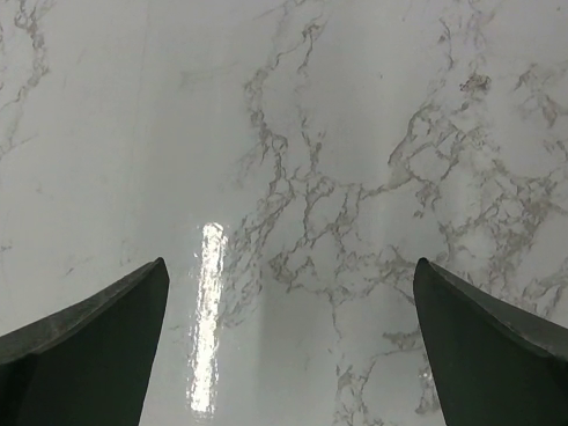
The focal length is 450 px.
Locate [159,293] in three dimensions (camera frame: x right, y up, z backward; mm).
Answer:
(-39, -25, -143)

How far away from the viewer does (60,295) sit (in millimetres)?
225

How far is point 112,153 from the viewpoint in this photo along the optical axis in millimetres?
226

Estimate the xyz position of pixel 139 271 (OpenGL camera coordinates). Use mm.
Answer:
(-44, -18, -138)

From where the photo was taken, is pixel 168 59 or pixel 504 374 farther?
pixel 168 59

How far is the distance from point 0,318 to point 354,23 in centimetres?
22.7

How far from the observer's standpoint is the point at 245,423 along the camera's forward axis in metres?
0.20

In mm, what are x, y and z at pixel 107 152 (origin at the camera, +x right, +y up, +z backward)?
(-88, 30, -227)

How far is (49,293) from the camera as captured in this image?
22.6 centimetres

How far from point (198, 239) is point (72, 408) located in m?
0.13

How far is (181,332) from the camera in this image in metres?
0.21

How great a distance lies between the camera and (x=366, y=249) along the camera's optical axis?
0.20 m

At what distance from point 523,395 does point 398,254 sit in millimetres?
122

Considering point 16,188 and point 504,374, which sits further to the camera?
point 16,188

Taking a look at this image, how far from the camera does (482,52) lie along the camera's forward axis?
20.0cm

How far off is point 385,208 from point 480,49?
84 millimetres

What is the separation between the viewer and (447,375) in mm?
120

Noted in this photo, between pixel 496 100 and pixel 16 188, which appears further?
pixel 16 188

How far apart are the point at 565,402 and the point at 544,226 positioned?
5.67 inches

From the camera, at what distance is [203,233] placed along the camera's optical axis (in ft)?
0.71

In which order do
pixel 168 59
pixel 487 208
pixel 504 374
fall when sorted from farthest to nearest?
pixel 168 59
pixel 487 208
pixel 504 374

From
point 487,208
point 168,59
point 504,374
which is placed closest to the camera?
point 504,374

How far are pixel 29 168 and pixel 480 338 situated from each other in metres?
0.23
